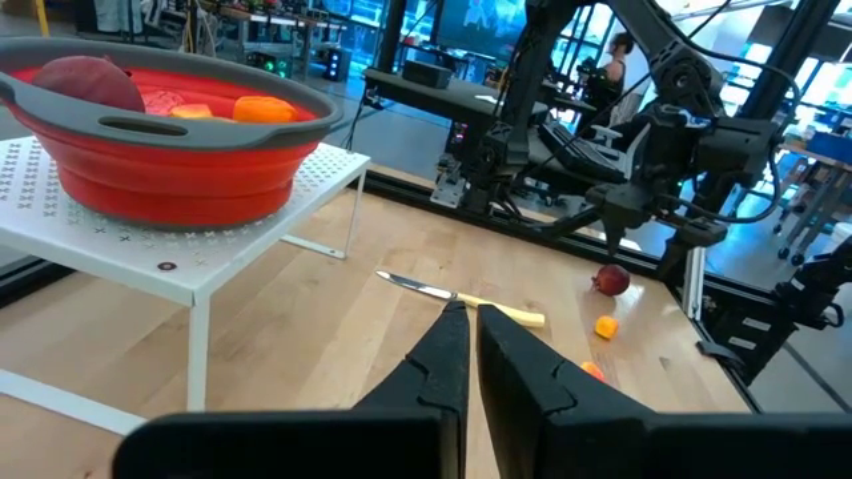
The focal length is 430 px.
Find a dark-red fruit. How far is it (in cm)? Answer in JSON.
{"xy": [610, 281], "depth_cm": 64.5}
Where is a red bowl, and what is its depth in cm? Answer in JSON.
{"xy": [173, 172], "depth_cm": 22.3}
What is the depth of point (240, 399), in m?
0.330
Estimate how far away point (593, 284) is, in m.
0.680
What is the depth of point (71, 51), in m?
0.291
